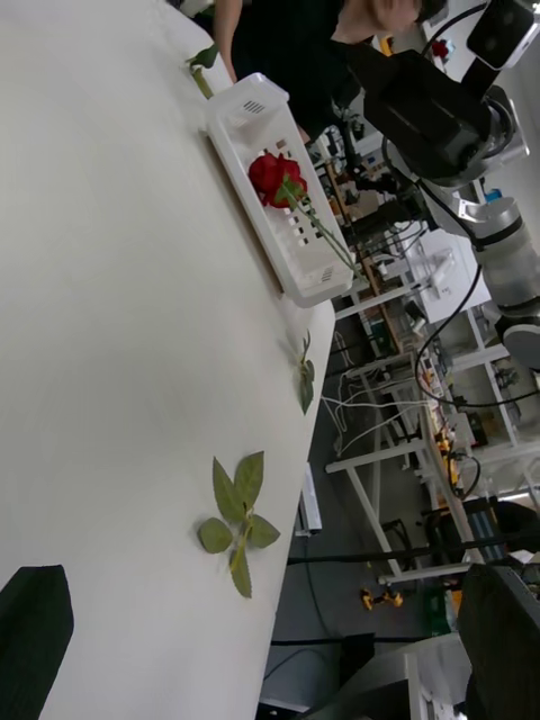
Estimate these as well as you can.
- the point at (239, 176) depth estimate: 70.2 centimetres.
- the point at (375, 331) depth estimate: 488.3 centimetres.
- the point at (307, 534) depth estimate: 225.1 centimetres.
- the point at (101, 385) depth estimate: 31.6 centimetres.
